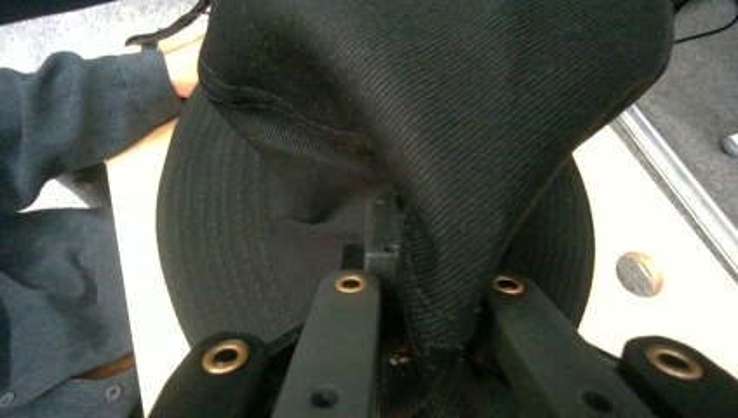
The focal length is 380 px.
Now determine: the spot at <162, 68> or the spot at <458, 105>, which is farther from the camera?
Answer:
The spot at <162, 68> is further.
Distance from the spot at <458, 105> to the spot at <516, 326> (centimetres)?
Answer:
About 3.9 cm, straight-line.
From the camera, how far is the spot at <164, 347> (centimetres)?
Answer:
About 38.0 cm from the camera.
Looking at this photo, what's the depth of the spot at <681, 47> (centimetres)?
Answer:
The spot at <681, 47> sits about 130.5 cm away.
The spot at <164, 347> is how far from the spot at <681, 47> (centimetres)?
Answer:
I get 173.7 cm.
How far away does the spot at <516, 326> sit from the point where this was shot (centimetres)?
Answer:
Its depth is about 6.5 cm.
